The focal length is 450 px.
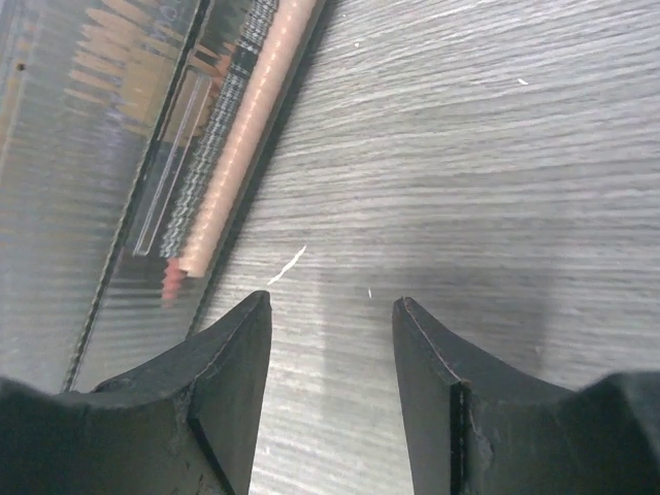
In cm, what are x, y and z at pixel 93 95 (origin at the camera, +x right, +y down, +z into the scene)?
(-6.9, -4.4, 13.0)

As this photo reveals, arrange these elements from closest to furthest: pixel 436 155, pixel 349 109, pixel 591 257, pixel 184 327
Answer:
pixel 591 257 < pixel 436 155 < pixel 349 109 < pixel 184 327

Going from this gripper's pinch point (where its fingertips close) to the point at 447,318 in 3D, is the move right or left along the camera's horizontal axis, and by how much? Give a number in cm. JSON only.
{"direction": "right", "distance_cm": 4.0}

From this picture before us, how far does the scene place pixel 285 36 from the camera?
17.0 centimetres

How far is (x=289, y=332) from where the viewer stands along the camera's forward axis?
0.619 feet

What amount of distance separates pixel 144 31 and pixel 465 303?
5.13 inches

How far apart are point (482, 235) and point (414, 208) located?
26 millimetres

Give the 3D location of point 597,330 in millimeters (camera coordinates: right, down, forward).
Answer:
(76, 24, 124)

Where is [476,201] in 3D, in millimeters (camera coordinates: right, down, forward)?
(49, -15, 147)

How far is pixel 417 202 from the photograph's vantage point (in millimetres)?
159

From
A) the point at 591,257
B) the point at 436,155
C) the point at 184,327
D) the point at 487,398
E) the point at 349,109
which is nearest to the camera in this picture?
the point at 487,398

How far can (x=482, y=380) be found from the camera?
0.077 metres

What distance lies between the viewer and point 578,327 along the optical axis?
127 mm

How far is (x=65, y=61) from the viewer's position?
4.75 inches

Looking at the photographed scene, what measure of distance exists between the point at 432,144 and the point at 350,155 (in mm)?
34

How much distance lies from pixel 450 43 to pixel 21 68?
0.427ft

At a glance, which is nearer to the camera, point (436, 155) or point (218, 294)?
point (436, 155)

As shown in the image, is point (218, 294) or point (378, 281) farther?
point (218, 294)

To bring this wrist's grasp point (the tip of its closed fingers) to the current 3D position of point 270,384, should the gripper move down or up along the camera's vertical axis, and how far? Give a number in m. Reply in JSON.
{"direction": "down", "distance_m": 0.039}

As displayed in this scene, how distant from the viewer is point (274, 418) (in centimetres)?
19.0

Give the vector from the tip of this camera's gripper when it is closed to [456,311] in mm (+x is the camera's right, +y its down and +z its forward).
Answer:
(42, 2, -1)

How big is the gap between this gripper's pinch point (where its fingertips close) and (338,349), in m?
0.032

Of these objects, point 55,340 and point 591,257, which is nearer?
point 591,257

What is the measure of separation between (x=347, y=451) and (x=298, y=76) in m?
0.155

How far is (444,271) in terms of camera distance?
15.1cm

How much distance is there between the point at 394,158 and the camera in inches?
6.52

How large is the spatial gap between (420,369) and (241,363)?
0.041 meters
